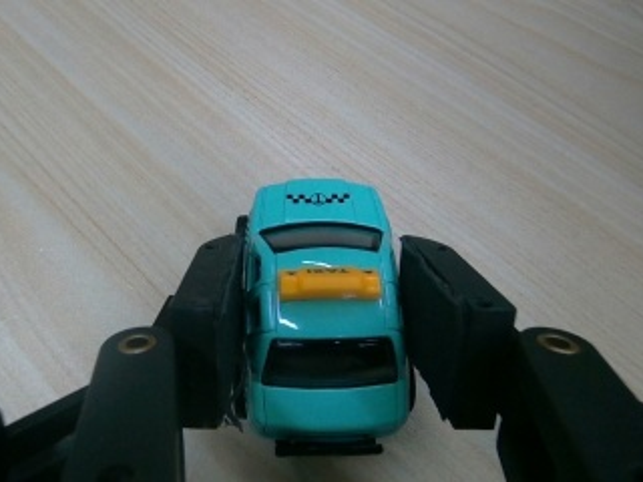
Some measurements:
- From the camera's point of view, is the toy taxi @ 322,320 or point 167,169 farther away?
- point 167,169
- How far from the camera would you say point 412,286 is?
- about 91 millimetres
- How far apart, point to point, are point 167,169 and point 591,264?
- about 135 millimetres
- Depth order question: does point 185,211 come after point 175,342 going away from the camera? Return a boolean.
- true
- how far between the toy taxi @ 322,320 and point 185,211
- about 71 millimetres
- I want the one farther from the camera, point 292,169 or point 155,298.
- point 292,169
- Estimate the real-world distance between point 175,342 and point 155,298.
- about 57 millimetres
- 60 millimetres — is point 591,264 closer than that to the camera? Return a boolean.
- false
